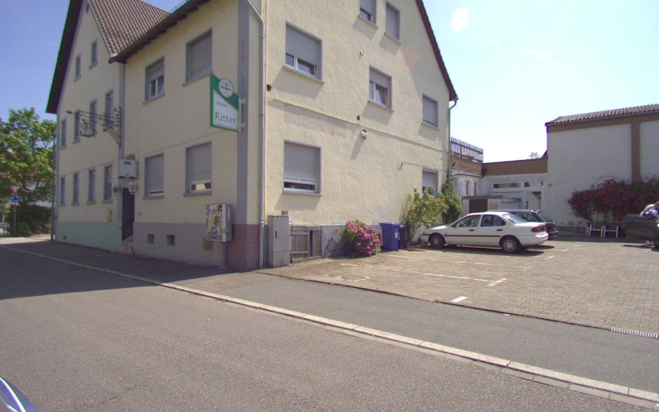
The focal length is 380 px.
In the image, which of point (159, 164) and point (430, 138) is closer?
point (159, 164)

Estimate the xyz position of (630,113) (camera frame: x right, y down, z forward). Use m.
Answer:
(15.02, -4.49, 19.57)

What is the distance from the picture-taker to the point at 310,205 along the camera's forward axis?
1226 cm

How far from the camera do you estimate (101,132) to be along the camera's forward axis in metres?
18.4

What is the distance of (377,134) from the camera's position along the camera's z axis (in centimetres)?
1527

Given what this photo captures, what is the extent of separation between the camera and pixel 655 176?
19.1 metres

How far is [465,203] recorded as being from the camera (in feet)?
69.8

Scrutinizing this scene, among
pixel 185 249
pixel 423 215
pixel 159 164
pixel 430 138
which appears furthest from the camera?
pixel 430 138

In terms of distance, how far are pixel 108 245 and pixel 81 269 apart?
5.80m

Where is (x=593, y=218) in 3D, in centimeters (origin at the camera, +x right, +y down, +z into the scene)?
(1378, 65, 2038)

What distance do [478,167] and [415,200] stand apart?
9.11 m

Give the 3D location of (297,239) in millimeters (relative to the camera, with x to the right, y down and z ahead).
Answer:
(-971, 990, 11777)

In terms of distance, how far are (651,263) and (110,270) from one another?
1530 centimetres

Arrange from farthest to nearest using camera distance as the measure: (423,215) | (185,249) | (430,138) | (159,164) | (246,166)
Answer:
(430,138)
(423,215)
(159,164)
(185,249)
(246,166)

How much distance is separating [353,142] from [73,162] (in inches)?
666

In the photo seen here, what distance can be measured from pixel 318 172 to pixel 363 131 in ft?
9.77

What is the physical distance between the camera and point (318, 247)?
12.5 metres

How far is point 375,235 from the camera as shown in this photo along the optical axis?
13449 millimetres

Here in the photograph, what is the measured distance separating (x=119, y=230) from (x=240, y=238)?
869 cm

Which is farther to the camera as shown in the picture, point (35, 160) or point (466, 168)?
point (35, 160)

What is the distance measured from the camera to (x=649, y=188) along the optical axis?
18.5m

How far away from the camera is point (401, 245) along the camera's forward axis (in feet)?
49.5

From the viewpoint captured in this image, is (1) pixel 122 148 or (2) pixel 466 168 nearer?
(1) pixel 122 148
